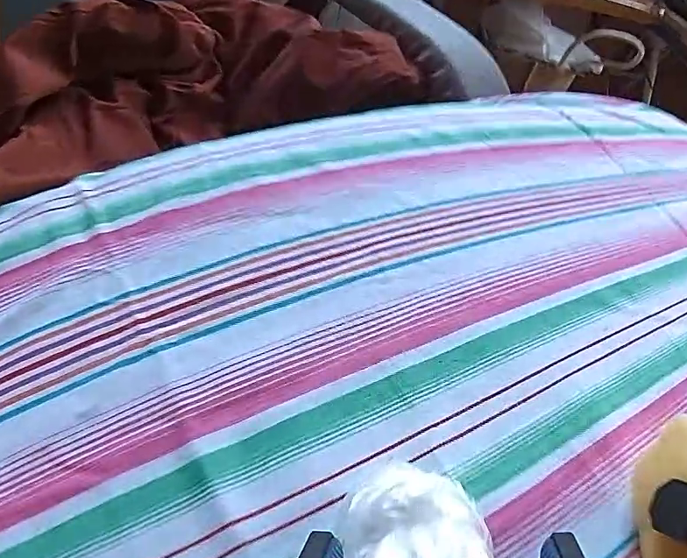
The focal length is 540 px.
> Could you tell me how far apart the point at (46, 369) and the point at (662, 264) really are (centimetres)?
32.1 centimetres
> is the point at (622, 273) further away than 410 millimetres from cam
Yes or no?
no
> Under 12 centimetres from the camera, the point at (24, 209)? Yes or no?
no
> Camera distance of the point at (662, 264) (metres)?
0.283 metres
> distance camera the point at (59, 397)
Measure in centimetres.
17.3 centimetres
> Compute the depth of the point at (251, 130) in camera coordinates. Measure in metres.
0.430 metres
